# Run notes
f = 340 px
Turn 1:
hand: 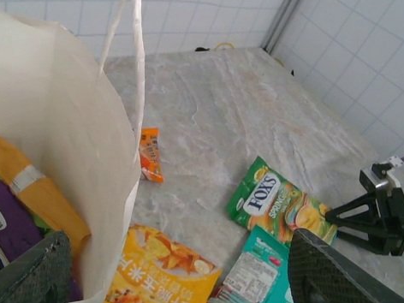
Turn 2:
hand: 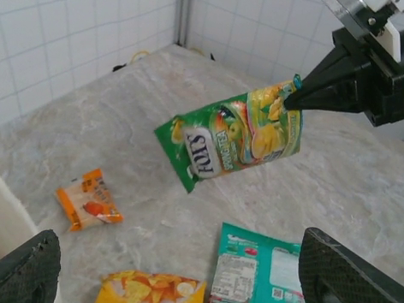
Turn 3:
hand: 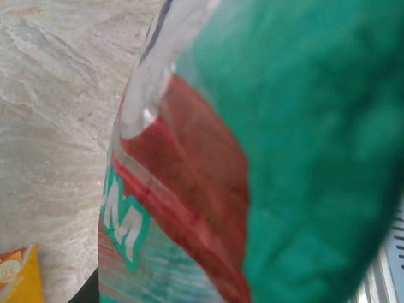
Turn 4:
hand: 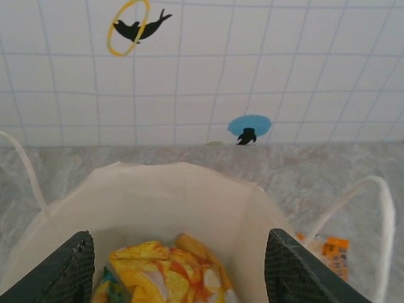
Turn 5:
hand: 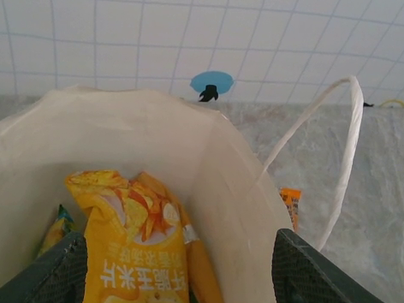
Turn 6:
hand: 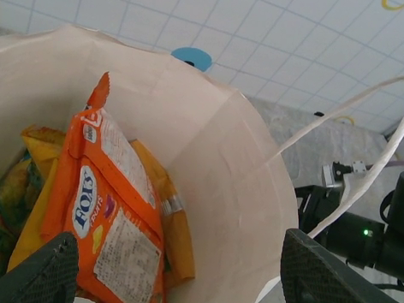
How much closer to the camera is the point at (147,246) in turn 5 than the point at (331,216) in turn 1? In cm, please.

25.4 cm

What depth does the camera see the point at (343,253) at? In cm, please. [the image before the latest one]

51.4 cm

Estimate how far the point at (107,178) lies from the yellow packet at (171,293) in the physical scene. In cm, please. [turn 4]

9.9 cm

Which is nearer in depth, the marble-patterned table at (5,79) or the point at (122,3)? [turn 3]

the marble-patterned table at (5,79)

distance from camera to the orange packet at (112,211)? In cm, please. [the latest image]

21.4 cm

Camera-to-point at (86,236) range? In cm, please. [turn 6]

18.5 cm

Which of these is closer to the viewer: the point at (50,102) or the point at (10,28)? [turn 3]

the point at (50,102)

